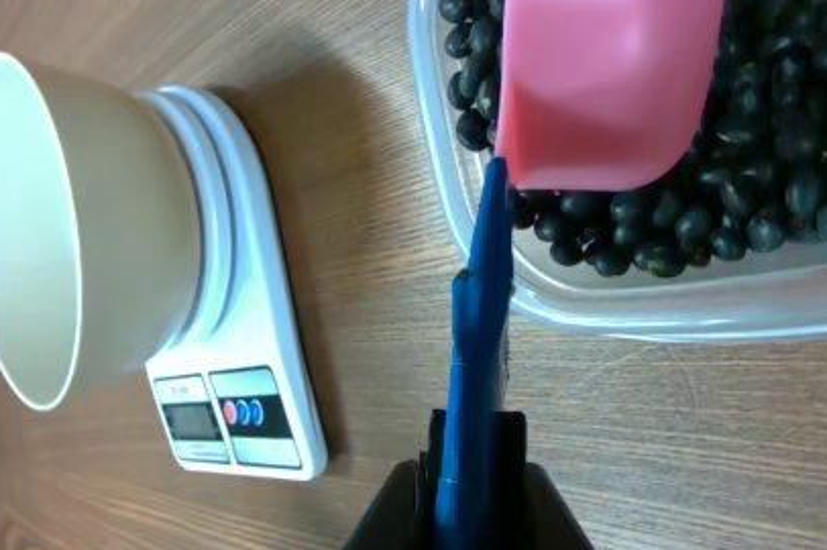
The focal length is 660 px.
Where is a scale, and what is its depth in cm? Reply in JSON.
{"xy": [227, 373], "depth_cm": 35.3}
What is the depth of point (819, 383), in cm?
18.4
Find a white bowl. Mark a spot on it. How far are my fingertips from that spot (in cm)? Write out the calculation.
Where the fingertips would meet: at (470, 493), depth ≈ 9.5 cm
White bowl: at (78, 204), depth ≈ 25.4 cm
Forward = object depth − fingertip depth = 25.4 − 9.5 = 15.9 cm
Right of the fingertips ≈ -15.2 cm
Down from the fingertips ≈ -5.3 cm
Distance = √(forward² + right² + down²) = √(15.9² + (-15.2)² + (-5.3)²) = 22.6 cm
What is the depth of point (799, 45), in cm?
16.0
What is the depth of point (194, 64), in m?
0.380
